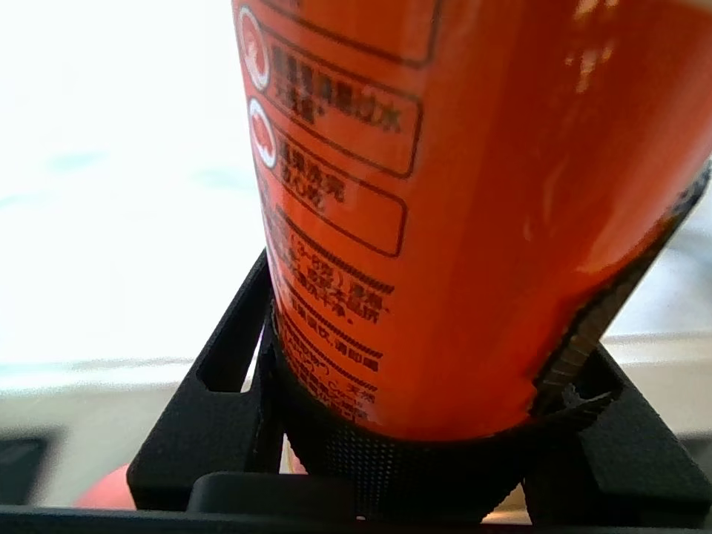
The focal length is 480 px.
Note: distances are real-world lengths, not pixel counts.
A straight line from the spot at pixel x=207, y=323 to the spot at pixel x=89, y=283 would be 126 millimeters long.
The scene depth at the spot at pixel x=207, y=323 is 538 millimeters.
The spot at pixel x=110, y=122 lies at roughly 355 millimeters from the camera.
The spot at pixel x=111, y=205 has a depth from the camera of 411 millimeters.
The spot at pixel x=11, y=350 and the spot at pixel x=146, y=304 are 195 millimeters apart.
